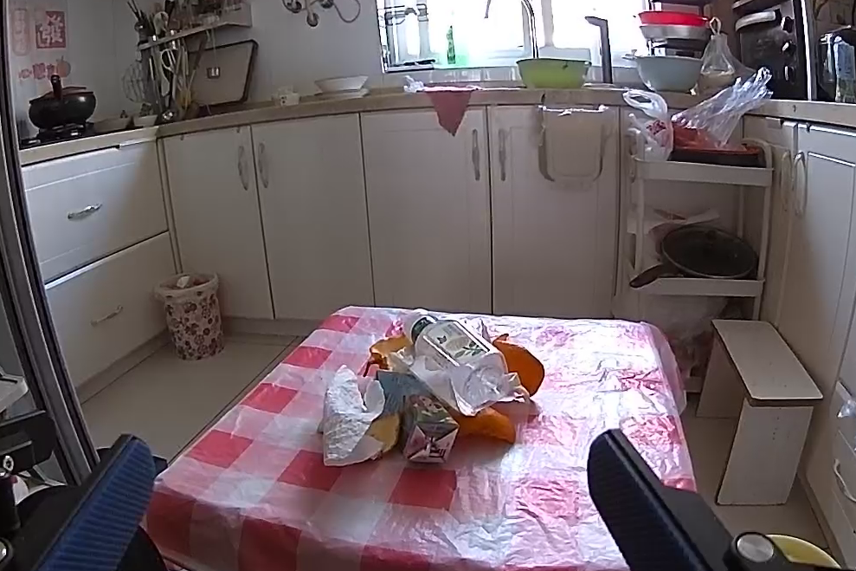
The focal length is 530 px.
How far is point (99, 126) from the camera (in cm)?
197.5
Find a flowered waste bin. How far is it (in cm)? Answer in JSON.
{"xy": [191, 315], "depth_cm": 167.8}
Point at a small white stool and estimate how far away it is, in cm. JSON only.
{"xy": [764, 409], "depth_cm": 75.3}
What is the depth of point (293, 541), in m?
0.40
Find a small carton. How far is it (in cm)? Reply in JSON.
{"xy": [427, 431], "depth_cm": 46.5}
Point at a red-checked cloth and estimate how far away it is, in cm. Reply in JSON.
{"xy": [414, 535], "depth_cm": 39.0}
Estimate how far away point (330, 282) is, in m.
1.70
